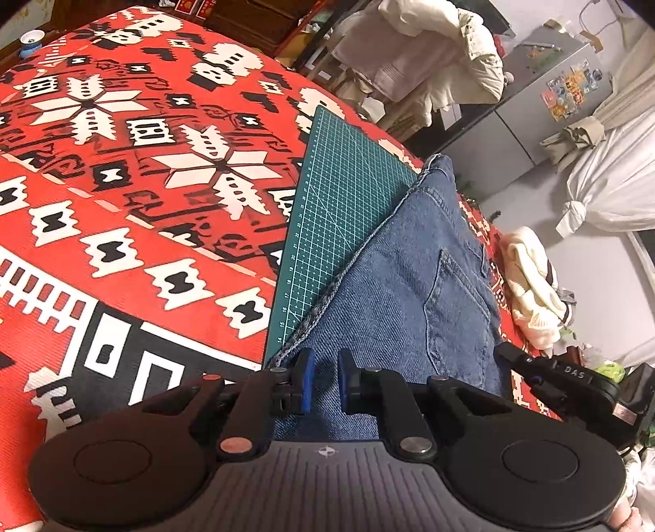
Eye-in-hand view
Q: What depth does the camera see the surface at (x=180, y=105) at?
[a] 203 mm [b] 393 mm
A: a
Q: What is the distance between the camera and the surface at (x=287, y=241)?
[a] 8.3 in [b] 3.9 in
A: a
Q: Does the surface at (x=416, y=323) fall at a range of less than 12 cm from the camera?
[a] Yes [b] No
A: b
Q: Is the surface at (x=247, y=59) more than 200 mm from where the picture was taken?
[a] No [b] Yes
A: b
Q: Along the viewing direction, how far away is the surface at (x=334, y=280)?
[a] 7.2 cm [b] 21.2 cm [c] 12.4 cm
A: b
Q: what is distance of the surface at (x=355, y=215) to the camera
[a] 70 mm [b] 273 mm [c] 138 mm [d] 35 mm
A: b
